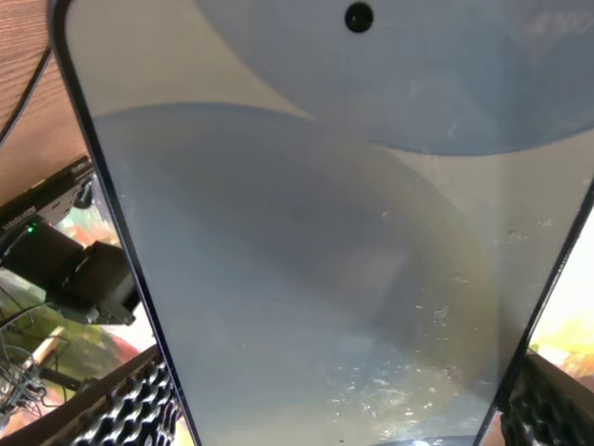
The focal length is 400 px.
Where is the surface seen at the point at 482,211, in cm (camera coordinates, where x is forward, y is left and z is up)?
(6.0, -2.8, 0.2)

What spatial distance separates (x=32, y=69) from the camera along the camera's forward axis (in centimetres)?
34.7

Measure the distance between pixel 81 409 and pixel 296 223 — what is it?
0.142 feet

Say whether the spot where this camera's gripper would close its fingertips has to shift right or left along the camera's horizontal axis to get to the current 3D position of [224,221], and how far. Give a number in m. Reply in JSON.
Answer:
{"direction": "left", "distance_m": 0.017}

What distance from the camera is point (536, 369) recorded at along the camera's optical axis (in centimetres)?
7.5

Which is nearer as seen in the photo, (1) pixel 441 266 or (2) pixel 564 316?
(1) pixel 441 266

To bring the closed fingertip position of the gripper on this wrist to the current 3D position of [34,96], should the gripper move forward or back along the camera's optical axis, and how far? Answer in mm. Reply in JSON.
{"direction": "forward", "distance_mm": 279}

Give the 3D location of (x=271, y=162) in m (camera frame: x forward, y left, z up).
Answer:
(0.060, 0.004, 0.009)

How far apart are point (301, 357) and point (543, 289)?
1.86 inches

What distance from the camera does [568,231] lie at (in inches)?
2.36

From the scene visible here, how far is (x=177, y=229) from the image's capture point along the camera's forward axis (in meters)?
0.067

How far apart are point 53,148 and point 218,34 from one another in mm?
505

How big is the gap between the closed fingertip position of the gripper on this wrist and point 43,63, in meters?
0.380

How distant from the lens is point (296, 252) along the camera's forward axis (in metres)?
0.067

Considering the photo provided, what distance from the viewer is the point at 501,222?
0.198 ft

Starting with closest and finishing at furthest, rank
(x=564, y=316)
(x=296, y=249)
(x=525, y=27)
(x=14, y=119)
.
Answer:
1. (x=525, y=27)
2. (x=296, y=249)
3. (x=14, y=119)
4. (x=564, y=316)

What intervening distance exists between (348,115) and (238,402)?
0.226 feet

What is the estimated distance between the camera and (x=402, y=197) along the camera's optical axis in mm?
60

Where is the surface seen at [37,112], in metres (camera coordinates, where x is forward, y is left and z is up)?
(0.397, 0.245, 0.105)

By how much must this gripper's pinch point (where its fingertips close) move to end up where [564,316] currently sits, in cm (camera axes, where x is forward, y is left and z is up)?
(105.4, -80.1, -24.8)

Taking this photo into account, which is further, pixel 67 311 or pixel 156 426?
pixel 67 311

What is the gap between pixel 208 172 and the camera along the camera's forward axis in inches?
2.42

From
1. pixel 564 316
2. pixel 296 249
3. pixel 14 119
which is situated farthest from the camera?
pixel 564 316

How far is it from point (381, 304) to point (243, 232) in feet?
0.092

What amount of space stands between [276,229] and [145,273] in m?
0.026

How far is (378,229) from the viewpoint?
2.51 inches

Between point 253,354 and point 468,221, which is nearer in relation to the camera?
point 468,221
